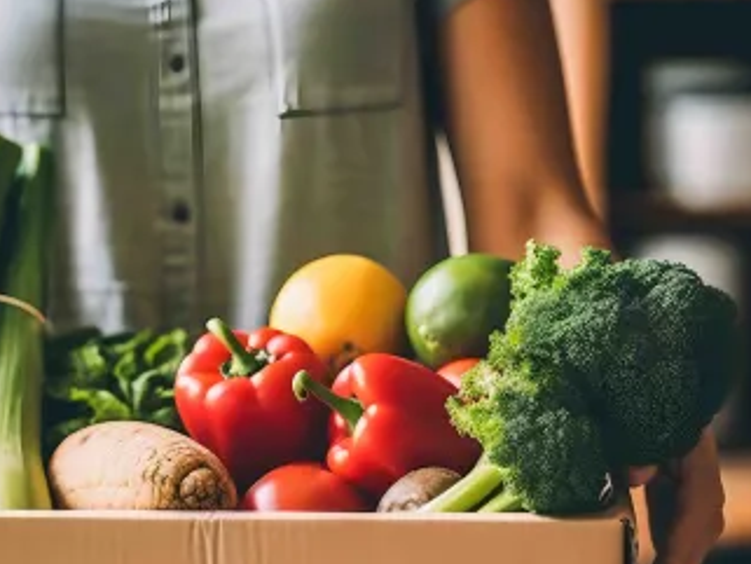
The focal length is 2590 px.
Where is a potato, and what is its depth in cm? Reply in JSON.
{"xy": [136, 471], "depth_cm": 137.4}
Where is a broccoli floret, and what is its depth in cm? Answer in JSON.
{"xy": [590, 380], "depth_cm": 132.0}
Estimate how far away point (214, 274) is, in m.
1.718
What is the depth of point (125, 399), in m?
1.517
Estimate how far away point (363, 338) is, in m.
1.541
